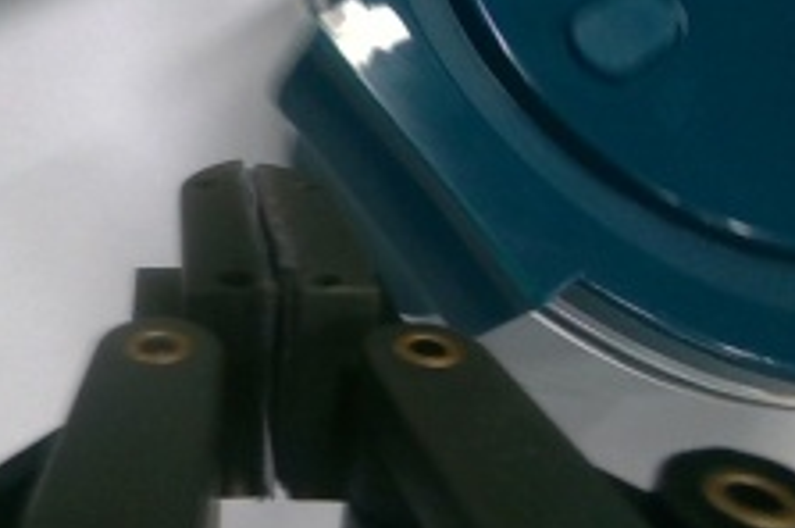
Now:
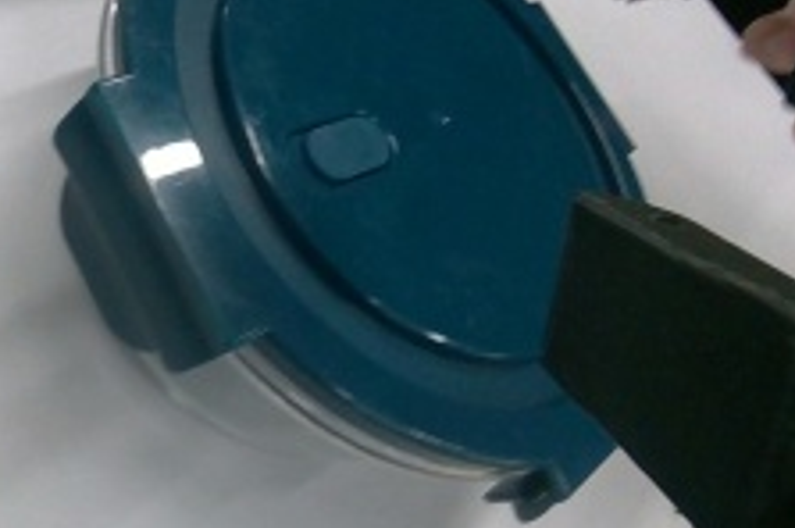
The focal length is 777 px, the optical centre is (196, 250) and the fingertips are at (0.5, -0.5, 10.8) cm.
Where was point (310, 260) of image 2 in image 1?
[610, 181]
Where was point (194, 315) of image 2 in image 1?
[484, 270]
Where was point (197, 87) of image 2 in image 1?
out of view
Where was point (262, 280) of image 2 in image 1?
[561, 216]
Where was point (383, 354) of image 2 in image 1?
[720, 277]
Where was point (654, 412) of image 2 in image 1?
out of view
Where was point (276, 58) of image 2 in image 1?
out of view
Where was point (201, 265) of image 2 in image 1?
[482, 212]
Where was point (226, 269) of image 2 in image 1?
[514, 211]
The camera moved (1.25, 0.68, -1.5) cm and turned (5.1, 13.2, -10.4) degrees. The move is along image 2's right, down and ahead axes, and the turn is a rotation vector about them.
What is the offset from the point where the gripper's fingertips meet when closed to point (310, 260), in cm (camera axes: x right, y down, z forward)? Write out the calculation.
In image 1: (610, 181)
Lens distortion: small
Without the rotation = (610, 181) rotated by (-5.1, -13.2, 10.4) degrees = (402, 307)
Parallax in x = 402 - 310 = 92 px
Pixels from centre = 402 - 196 = 206 px
Depth = (focal length · move right - pixels from centre · move ahead) / parallax = (777 · 1.25 - 206 · (-1.5)) / 92 = (971.25 - (-309)) / 92 = 1280.25 / 92 = 13.9 cm
Right of the camera = (x - centre x) · depth / focal length = (310 - 196) · 13.9 / 777 = 2.0 cm
Down from the camera = (y - centre y) · depth / focal length = (260 - 250) · 13.9 / 777 = 0.2 cm
Offset = (right, down, depth) - fingertips = (2.0, 0.2, 13.9) - (0.5, -0.5, 10.8) = (1.5, 0.7, 3.1) cm
Between the fingers? no
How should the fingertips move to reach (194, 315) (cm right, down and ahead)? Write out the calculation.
In image 1: (484, 270)
Lens distortion: small
Without the rotation = (484, 270) rotated by (-5.1, -13.2, 10.4) degrees = (282, 370)
Parallax in x = 282 - 194 = 88 px
Pixels from centre = 282 - 196 = 86 px
Depth = (focal length · move right - pixels from centre · move ahead) / parallax = (777 · 1.25 - 86 · (-1.5)) / 88 = (971.25 - (-129)) / 88 = 1100.25 / 88 = 12.5 cm
Right of the camera = (x - centre x) · depth / focal length = (194 - 196) · 12.5 / 777 = 0.0 cm
Down from the camera = (y - centre y) · depth / focal length = (315 - 250) · 12.5 / 777 = 1.0 cm
Offset = (right, down, depth) - fingertips = (0.0, 1.0, 12.5) - (0.5, -0.5, 10.8) = (-0.5, 1.5, 1.7) cm
Between the fingers? no
